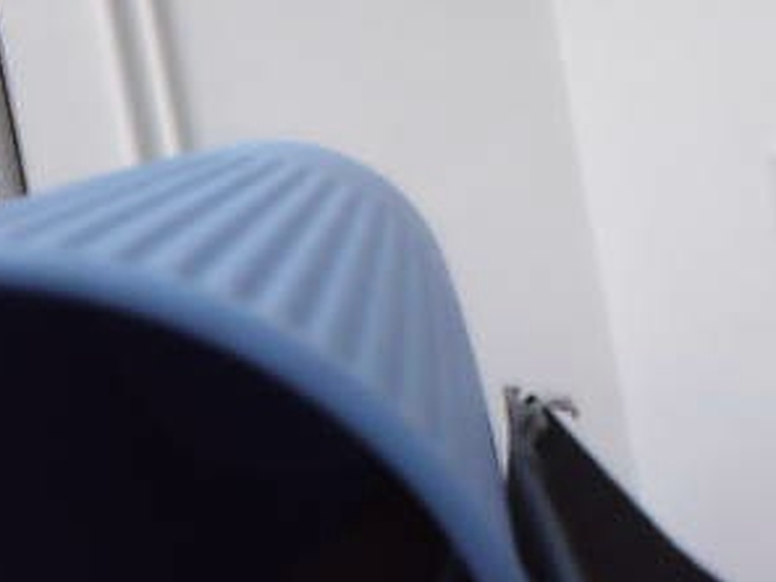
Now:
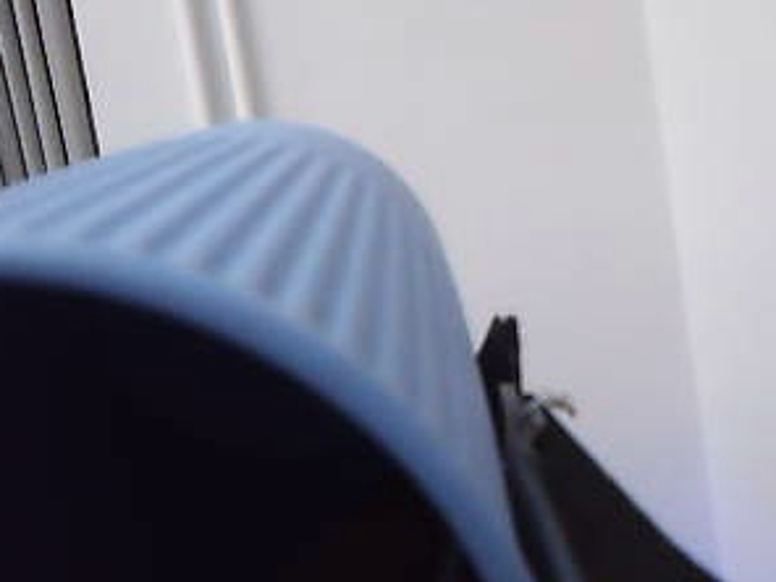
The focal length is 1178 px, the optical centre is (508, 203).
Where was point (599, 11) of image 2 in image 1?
[532, 132]
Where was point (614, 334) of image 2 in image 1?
hidden
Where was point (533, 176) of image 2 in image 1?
[475, 291]
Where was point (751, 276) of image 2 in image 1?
[687, 379]
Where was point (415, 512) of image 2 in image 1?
on the gripper
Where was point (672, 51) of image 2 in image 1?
[602, 167]
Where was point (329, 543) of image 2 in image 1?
on the gripper
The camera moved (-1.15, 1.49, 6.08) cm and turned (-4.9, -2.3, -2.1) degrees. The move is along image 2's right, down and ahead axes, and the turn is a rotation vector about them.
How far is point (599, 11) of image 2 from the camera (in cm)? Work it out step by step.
In image 1: (532, 132)
Lens distortion: small
Corrected for the turn = (532, 132) rotated by (4.9, 2.3, 2.1) degrees = (584, 32)
Shift in y = 32 - 11 = 21 px
Pixels from centre = 32 - 203 = -171 px
Depth = (focal length * move down - pixels from centre * move ahead) / shift = (1178 * 1.49 - (-171) * 6.08) / 21 = (1755.22 - (-1039.68)) / 21 = 2794.9 / 21 = 133.1 cm
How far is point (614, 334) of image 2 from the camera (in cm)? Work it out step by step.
In image 1: hidden, so can't triangulate
Depth by eye ~ 142.0 cm
